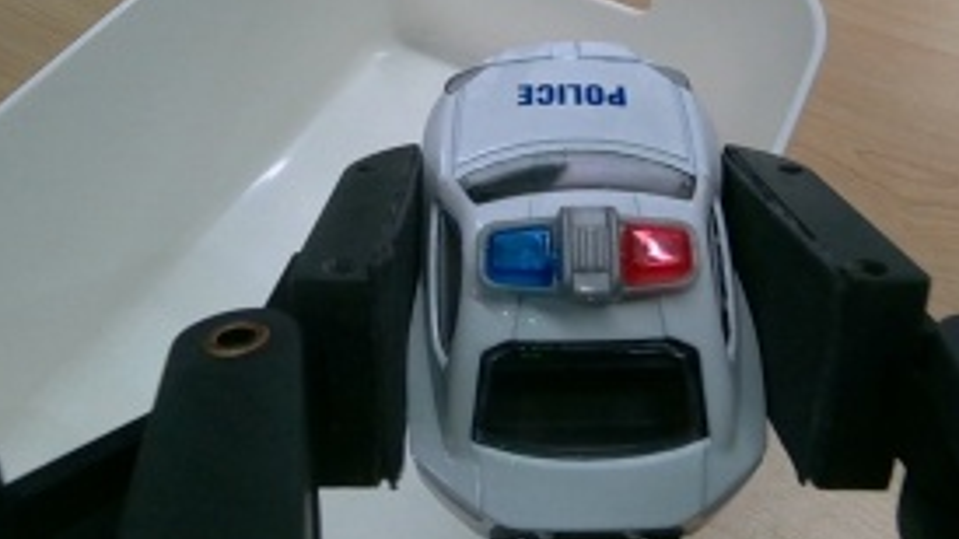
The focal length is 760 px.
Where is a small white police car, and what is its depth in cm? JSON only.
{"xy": [586, 397], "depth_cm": 8.3}
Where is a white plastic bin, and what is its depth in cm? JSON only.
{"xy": [106, 218], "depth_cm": 26.6}
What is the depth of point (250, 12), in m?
0.283
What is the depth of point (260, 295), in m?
0.285
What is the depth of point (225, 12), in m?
0.275
